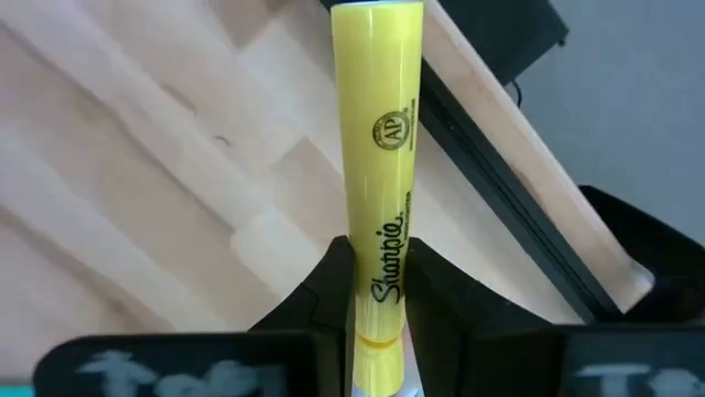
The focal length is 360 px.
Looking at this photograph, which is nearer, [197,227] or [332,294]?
[332,294]

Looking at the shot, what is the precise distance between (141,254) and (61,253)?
56 millimetres

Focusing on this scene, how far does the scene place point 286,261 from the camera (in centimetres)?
22.7

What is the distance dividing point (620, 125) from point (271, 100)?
0.686 meters

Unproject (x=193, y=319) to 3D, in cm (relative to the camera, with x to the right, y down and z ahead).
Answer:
(-10.8, 8.4, 24.5)

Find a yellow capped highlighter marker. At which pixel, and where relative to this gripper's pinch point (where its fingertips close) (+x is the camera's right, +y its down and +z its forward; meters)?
[378,199], offset (-0.004, -0.018, -0.022)

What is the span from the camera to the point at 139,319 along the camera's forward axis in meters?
0.248

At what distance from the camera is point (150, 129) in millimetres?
205

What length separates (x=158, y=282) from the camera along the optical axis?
0.238m

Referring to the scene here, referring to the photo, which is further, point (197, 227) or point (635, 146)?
point (635, 146)

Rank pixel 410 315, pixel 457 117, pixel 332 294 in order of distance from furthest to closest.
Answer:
1. pixel 457 117
2. pixel 410 315
3. pixel 332 294

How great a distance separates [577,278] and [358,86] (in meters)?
0.196

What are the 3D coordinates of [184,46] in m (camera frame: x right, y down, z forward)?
(-0.089, -0.080, 0.190)

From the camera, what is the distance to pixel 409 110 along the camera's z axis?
3.11 inches

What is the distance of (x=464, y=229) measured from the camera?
214 millimetres

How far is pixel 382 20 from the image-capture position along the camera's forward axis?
0.069m

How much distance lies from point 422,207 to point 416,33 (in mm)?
146

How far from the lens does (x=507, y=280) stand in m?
0.222
